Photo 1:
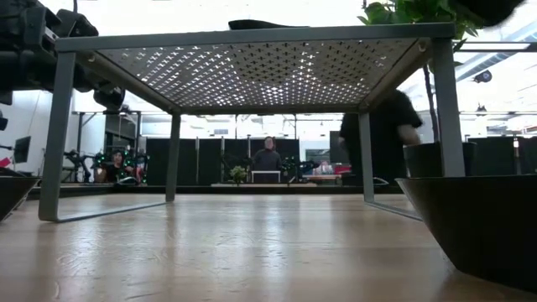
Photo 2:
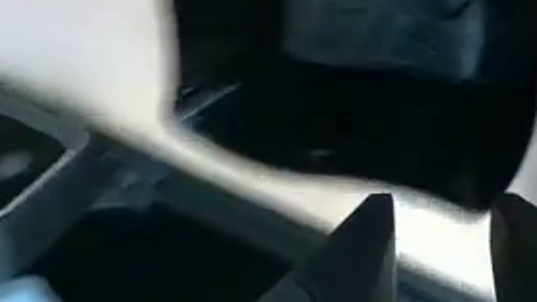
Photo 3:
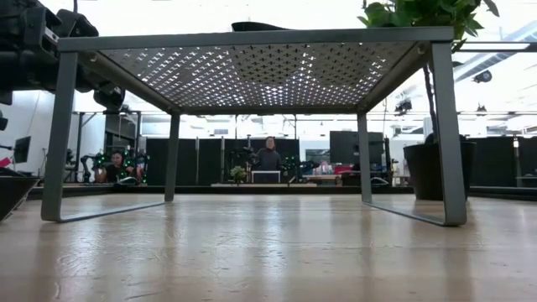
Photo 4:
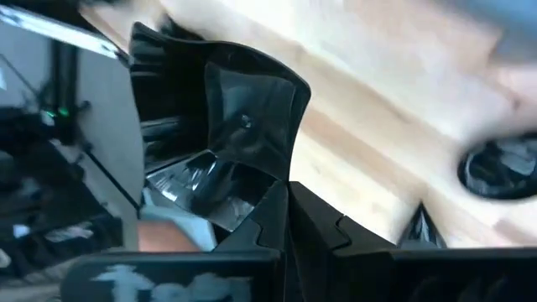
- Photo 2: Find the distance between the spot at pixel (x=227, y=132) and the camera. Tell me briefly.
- It's about 20.6 centimeters away.
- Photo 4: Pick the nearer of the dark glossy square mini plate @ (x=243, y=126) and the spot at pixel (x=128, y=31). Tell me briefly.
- Should be the dark glossy square mini plate @ (x=243, y=126).
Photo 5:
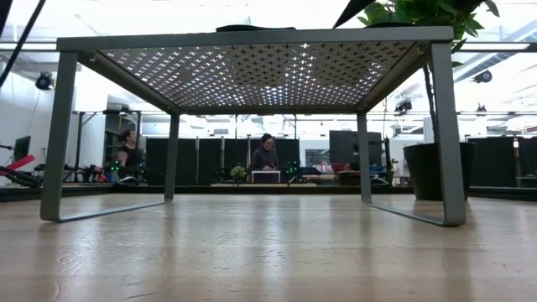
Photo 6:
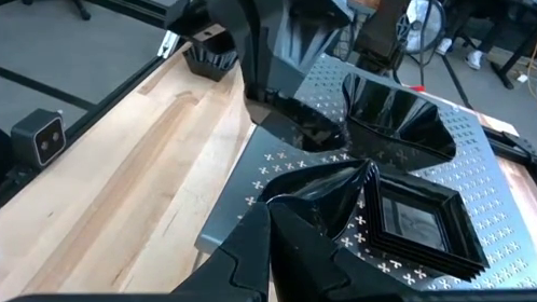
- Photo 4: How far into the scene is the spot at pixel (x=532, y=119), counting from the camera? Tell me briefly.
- 18.9 centimeters or so.
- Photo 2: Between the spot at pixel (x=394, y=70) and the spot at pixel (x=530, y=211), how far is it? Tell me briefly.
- My estimate is 8.3 centimeters.
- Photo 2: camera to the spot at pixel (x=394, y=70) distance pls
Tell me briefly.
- I'd estimate 16.9 centimeters.
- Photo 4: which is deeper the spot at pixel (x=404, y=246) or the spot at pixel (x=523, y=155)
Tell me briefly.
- The more distant is the spot at pixel (x=404, y=246).
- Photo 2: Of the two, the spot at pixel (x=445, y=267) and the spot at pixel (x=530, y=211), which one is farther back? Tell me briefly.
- The more distant is the spot at pixel (x=445, y=267).
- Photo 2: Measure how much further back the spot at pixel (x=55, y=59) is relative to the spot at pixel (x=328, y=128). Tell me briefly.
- Roughly 3.2 centimeters farther from the camera.
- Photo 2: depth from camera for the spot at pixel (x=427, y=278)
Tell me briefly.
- Around 20.4 centimeters.
